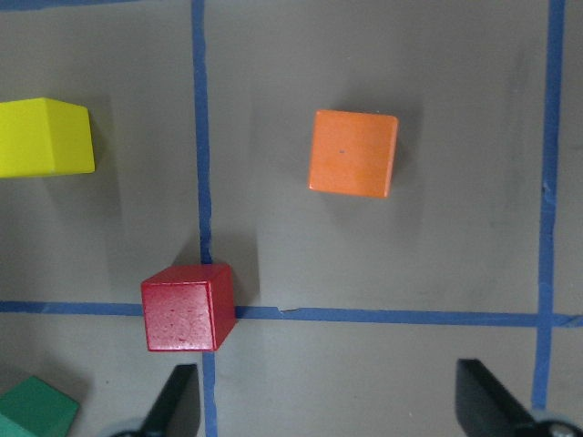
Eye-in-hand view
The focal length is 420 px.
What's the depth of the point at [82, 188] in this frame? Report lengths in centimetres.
roughly 32.7 centimetres
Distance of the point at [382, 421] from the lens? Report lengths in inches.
roughly 12.6 inches
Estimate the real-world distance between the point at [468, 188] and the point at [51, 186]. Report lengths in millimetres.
roughly 315 millimetres
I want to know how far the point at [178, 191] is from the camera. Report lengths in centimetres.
roughly 31.9 centimetres
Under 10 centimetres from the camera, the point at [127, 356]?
no
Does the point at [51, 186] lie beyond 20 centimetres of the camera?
yes
